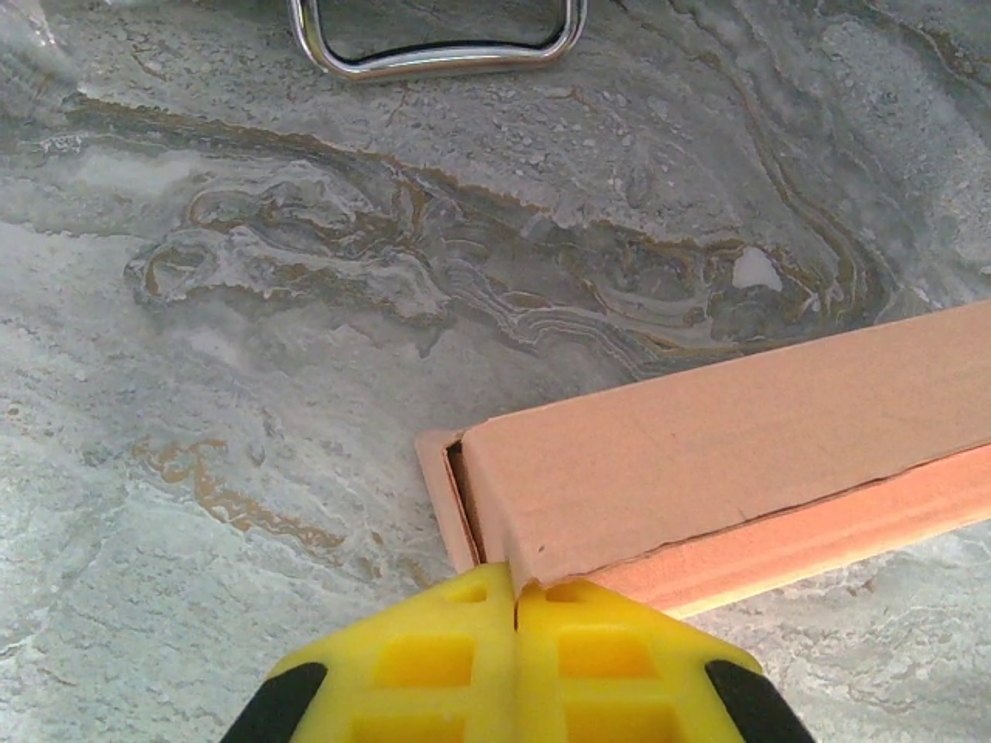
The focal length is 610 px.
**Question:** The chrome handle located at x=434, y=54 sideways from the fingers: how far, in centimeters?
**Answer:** About 2.8 cm to the left, I think.

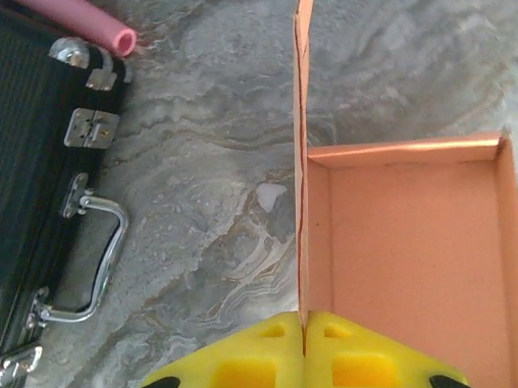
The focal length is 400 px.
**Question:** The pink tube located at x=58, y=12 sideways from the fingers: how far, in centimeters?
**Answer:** About 17.6 cm to the left, I think.

